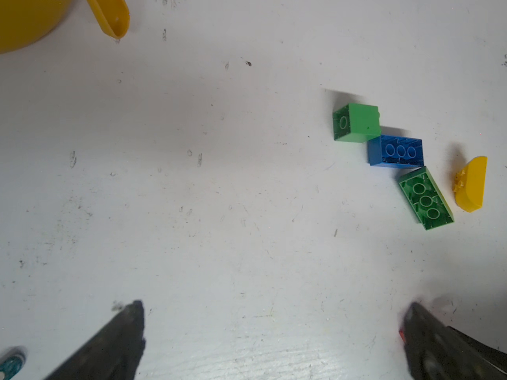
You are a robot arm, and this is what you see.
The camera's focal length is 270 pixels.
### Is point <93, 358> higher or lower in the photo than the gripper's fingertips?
lower

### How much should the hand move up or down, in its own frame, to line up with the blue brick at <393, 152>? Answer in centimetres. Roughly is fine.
down by 4

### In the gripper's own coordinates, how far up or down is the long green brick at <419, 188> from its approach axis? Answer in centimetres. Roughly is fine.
down by 8

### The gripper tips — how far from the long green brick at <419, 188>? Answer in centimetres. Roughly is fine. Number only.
28

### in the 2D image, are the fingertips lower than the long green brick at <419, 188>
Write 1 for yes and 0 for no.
1

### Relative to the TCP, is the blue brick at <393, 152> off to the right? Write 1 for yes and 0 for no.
1

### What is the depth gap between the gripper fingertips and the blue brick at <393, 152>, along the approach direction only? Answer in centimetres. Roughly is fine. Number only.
21

